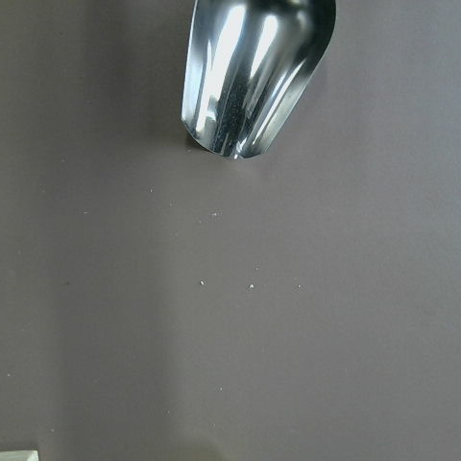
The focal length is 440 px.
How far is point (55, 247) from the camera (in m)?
0.348
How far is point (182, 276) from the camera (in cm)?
35.0
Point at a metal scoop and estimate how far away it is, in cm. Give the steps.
Location: (255, 50)
Edges: (187, 69), (307, 81)
Size in pixels = sqrt((307 - 187)^2 + (81 - 69)^2) = 121 px
Actual size ≈ 8.4 cm
Depth = focal length * actual size / size in pixels = 440 * 8.4 / 121 = 30.5 cm
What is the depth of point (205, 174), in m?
0.345
